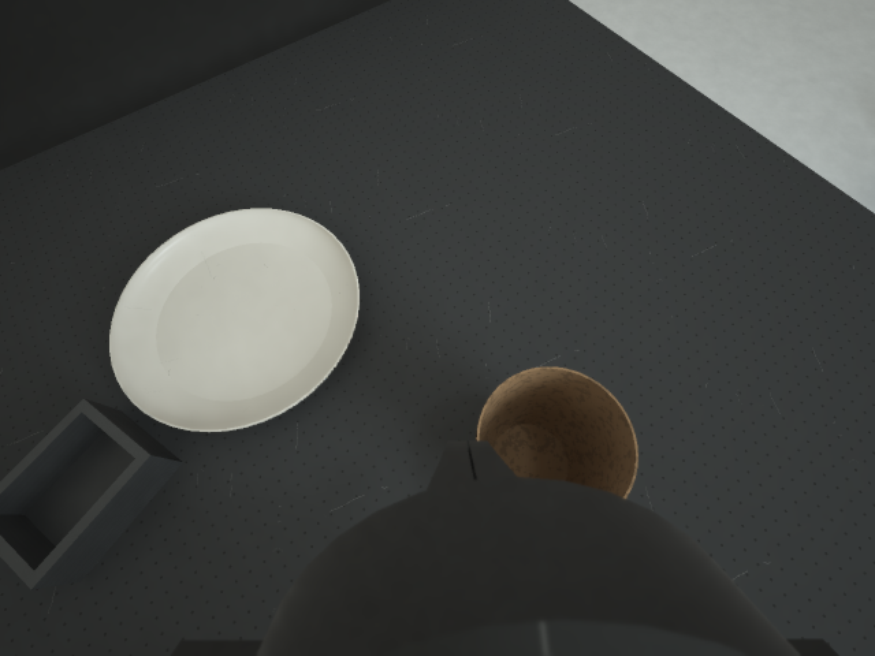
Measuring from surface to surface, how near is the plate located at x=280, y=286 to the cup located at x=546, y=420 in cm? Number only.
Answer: 10.2
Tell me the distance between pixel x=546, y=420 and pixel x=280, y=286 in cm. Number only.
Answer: 20.7
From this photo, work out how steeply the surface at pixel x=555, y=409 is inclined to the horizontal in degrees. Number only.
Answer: 78
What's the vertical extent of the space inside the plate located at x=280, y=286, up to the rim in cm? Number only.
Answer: 1.3
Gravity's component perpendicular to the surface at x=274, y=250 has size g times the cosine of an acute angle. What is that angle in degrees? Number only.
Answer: 1
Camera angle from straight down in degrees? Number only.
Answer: 24
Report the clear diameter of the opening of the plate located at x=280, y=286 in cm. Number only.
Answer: 16.7
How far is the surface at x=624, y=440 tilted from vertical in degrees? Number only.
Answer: 1
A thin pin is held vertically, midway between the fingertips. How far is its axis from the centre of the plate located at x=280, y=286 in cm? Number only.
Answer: 18.7
